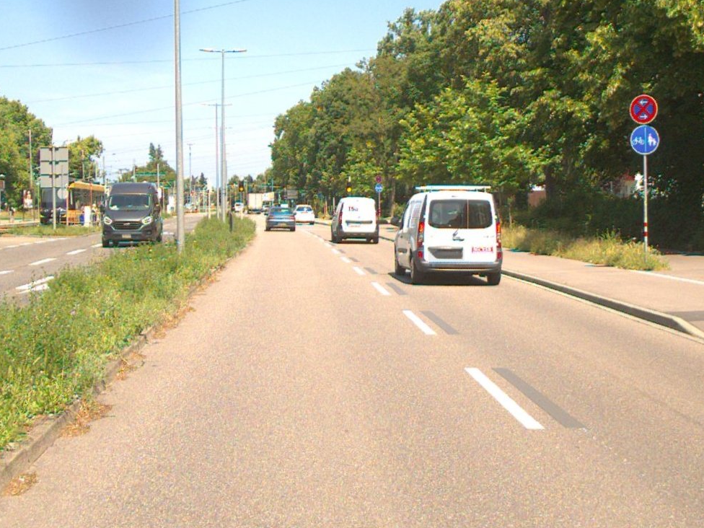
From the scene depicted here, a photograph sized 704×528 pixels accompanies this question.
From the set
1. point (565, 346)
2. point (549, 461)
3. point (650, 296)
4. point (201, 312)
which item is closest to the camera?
point (549, 461)

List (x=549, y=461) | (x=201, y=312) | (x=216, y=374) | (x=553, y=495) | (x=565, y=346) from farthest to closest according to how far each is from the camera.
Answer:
(x=201, y=312)
(x=565, y=346)
(x=216, y=374)
(x=549, y=461)
(x=553, y=495)

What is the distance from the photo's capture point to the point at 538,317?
16.2 m

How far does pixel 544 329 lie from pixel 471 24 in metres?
48.5

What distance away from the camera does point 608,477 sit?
675cm

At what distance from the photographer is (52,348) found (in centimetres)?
878

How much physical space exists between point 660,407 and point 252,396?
3.16 metres

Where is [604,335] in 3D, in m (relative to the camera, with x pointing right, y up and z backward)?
(3.00, -0.81, -13.98)

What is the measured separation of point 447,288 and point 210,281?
463 centimetres

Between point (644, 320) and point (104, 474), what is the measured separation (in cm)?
1081

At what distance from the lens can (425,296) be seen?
19.5 metres

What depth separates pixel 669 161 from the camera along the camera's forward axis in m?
34.2

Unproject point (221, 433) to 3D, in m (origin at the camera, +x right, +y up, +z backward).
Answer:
(-0.87, -1.07, -7.78)

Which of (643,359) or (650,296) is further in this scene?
(650,296)

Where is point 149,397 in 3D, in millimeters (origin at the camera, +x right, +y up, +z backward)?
(-1572, -981, -9046)

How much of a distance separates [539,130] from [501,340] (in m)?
41.6

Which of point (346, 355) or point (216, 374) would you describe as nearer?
point (216, 374)

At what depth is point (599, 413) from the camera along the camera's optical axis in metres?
8.81

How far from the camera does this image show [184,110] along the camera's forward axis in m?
26.6

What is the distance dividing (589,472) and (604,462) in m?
0.44

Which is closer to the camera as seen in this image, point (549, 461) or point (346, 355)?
point (549, 461)

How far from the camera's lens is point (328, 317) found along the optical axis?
15.7m

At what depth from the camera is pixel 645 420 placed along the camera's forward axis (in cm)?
859
